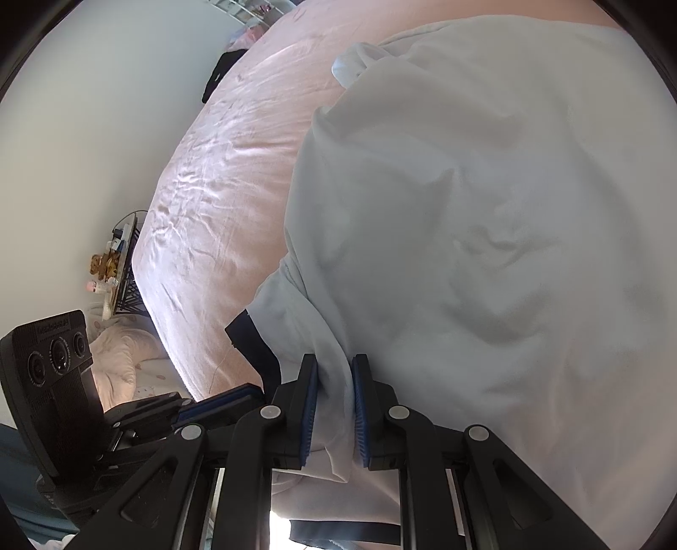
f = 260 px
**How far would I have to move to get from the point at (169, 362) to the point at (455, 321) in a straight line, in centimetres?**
I get 156.1 cm.

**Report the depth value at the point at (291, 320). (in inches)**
Depth: 4.7 in.

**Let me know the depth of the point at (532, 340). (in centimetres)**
Looks like 7.0 cm.

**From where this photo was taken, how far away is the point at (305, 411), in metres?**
0.080 m or so.

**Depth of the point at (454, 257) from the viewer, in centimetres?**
It's roughly 9.3 cm from the lens.

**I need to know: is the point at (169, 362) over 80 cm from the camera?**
Yes.

